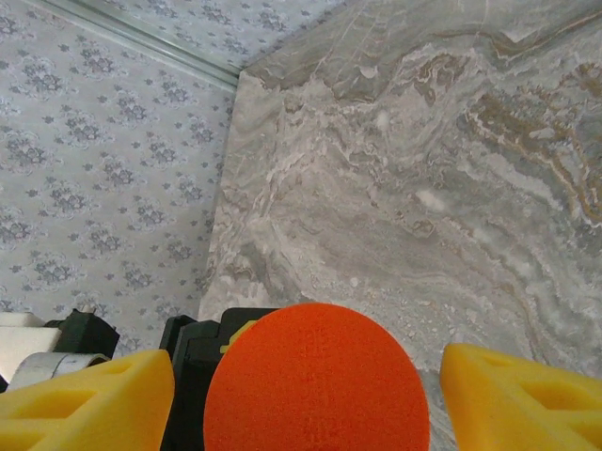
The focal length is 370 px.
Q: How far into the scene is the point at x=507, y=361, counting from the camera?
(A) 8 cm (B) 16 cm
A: (A)
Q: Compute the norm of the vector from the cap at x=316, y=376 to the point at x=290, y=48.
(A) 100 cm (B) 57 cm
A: (B)
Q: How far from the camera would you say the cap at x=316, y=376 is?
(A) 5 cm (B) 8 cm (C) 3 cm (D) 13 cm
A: (B)
